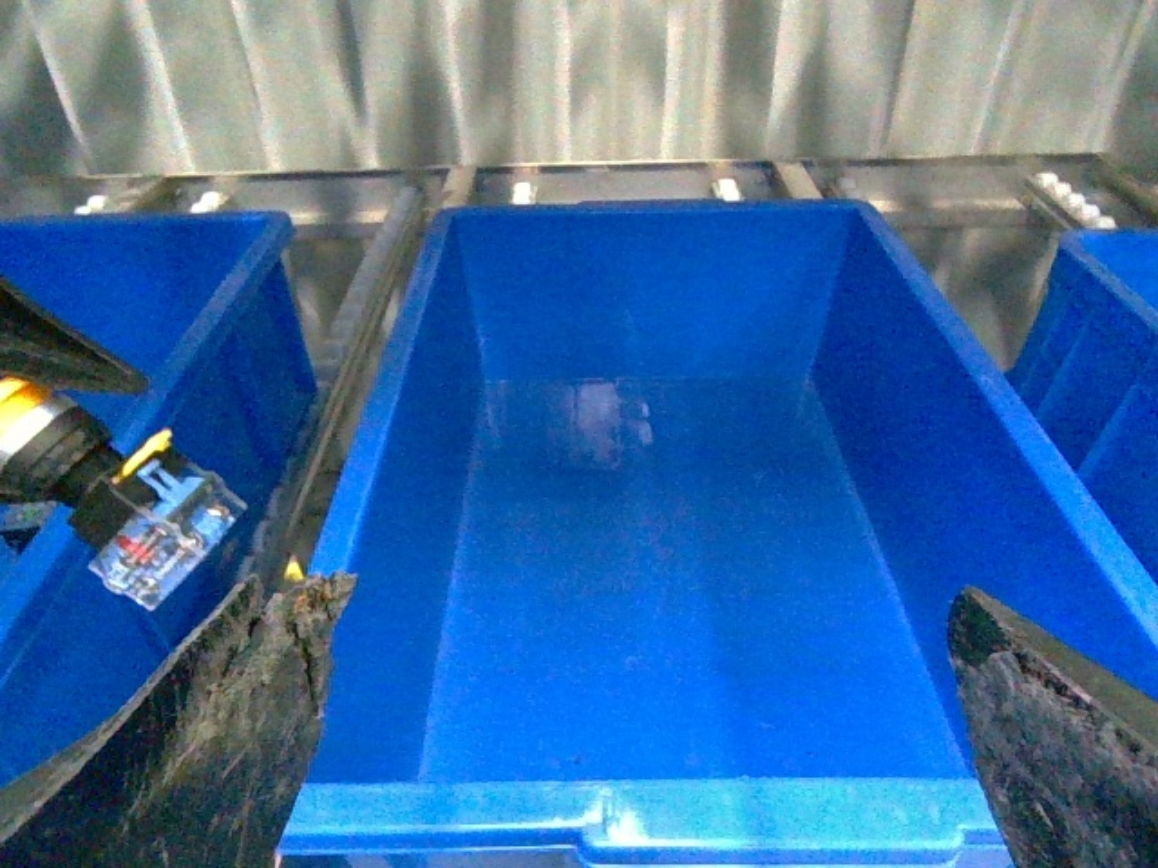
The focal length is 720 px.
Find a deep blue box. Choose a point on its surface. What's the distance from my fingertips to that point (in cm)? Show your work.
Where the fingertips would meet: pixel (636, 604), depth: about 10.0 cm
Deep blue box: pixel (690, 462), depth: about 63.3 cm
Ahead = object depth - fingertip depth = 63.3 - 10.0 = 53.3 cm
Right of the fingertips: about 8.9 cm
Down from the fingertips: about -0.6 cm
Straight-line distance = sqrt(ahead^2 + right^2 + down^2) = sqrt(53.3^2 + 8.9^2 + (-0.6)^2) = 54.0 cm
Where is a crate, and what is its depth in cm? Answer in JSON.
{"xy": [243, 348], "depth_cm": 53.8}
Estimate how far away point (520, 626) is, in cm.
50.3
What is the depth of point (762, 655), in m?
0.480
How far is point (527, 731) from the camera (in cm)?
44.4
